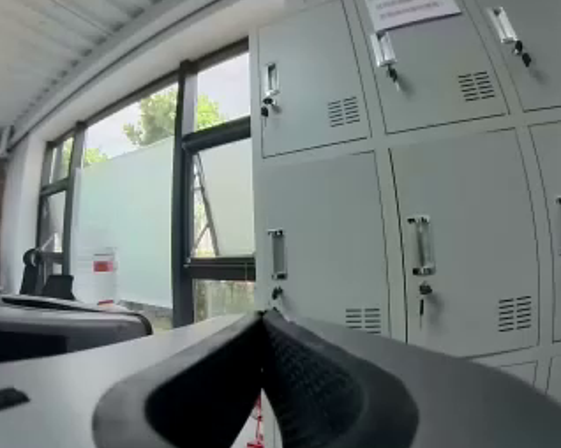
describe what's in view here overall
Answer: A bank of light metal doors with silver handles, vents and keys fills the right side, with a sheet of paper stuck near the top. On the left are dark-framed windows with trees outside, one partly covered by a pale panel. The dark gripper sticks up from the bottom, over a pale surface with a black object on the left.
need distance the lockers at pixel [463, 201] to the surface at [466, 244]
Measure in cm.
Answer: 7.8
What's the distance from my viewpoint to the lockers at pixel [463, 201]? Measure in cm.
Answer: 44.8
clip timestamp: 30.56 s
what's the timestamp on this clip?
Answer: 30.56 s
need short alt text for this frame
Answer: Gripper view of metal lockers beside windows
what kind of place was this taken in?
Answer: Indoors, a room with big windows
